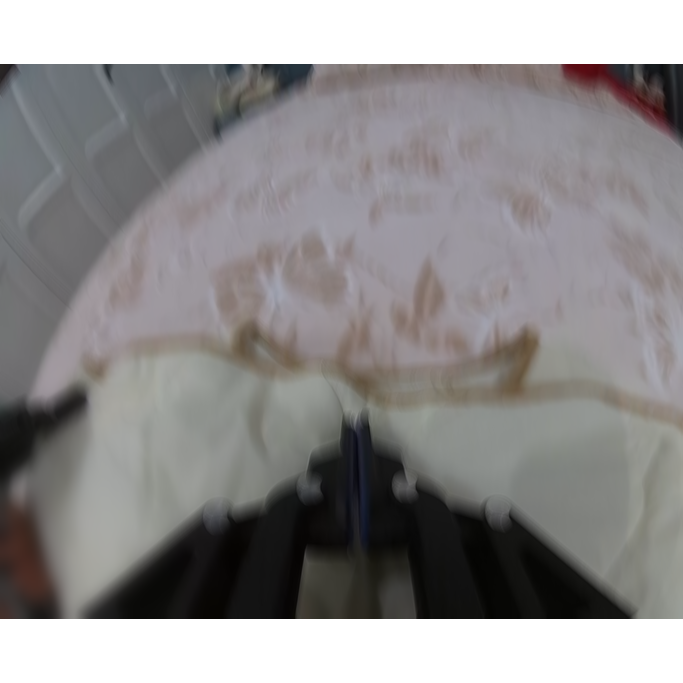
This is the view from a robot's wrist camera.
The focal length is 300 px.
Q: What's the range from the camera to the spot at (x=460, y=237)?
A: Roughly 0.220 metres.
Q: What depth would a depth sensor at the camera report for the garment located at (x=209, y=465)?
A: Roughly 0.146 metres from the viewpoint.
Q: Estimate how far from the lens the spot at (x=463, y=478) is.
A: About 0.116 metres.
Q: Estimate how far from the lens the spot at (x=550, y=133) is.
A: Estimated at 0.320 metres.
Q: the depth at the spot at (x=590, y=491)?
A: About 0.090 metres.
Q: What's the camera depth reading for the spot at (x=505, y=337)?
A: The camera is 0.165 metres from the spot at (x=505, y=337).
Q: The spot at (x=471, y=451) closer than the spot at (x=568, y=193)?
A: Yes
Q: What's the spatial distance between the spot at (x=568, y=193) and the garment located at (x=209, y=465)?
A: My estimate is 0.403 metres.
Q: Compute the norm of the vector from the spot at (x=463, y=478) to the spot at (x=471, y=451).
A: ~0.013 metres
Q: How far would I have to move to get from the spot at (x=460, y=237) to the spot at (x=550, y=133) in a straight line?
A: My estimate is 0.388 metres.
